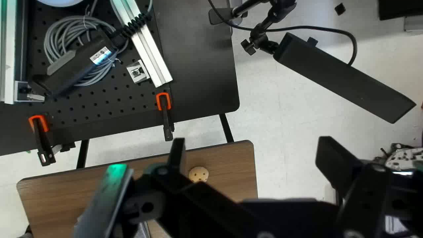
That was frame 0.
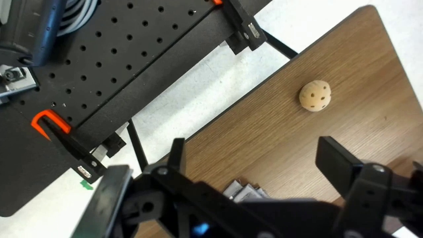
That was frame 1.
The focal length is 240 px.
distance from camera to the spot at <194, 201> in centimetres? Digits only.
8.6
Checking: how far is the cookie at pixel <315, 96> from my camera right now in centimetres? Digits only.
38.6
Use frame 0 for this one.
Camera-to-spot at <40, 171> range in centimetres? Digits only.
136.3
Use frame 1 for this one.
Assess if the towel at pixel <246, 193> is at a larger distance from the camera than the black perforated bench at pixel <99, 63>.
yep
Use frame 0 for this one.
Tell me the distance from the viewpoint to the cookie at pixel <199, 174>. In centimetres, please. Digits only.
64.4
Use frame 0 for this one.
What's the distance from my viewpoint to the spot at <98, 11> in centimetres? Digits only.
47.9
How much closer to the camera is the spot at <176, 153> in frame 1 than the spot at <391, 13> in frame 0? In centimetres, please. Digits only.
114.2
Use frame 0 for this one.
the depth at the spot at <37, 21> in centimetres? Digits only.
47.1
